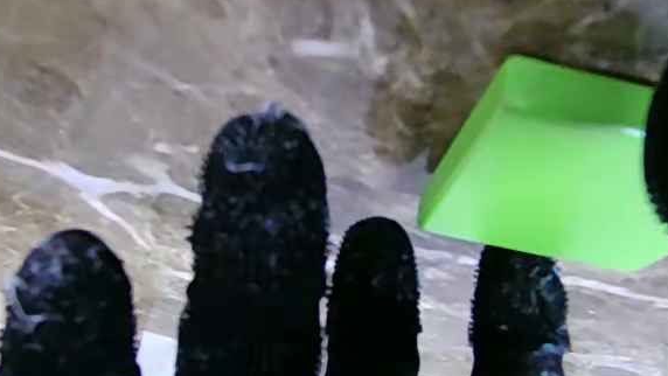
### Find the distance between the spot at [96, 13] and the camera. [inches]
Roughly 4.8 inches from the viewpoint.

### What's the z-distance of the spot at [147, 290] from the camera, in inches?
It's about 10.4 inches away.

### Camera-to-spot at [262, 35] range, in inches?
About 4.6 inches.

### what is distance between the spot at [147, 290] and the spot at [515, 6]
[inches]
Best guess: 8.1 inches.

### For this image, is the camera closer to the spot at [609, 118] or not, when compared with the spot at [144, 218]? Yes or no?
yes

